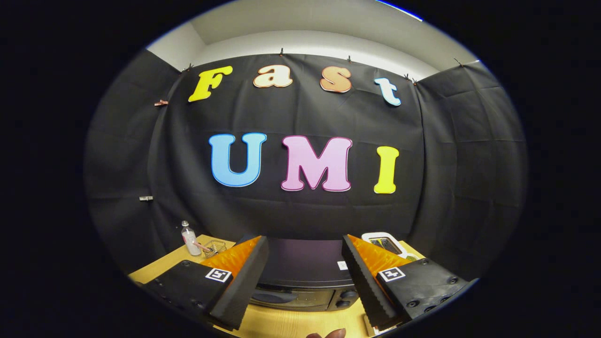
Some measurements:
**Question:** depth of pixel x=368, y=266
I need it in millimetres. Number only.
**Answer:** 81

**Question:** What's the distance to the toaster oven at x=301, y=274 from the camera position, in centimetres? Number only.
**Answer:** 25.0

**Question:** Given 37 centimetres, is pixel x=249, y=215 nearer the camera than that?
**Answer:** No

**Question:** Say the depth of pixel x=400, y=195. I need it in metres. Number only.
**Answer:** 0.796

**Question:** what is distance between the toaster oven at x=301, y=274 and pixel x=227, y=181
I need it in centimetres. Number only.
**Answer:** 64.9

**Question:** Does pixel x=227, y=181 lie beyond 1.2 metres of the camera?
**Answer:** No

